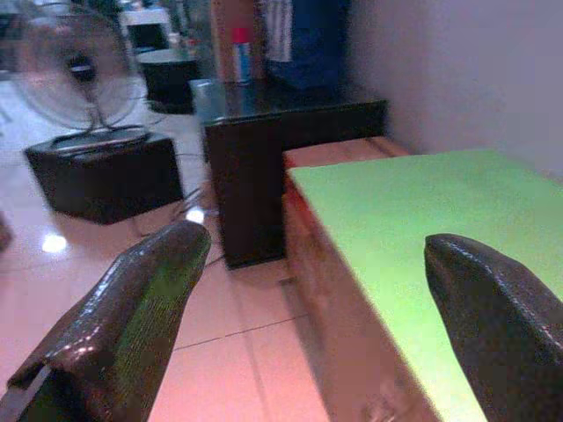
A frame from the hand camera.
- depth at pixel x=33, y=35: 1.081 metres
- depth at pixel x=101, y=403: 0.060 metres
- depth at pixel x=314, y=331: 0.962 metres
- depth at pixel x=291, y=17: 0.978 metres
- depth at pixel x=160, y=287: 0.075 metres
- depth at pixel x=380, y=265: 0.444 metres
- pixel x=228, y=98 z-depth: 0.998 metres
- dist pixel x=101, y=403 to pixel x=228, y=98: 1.007 metres
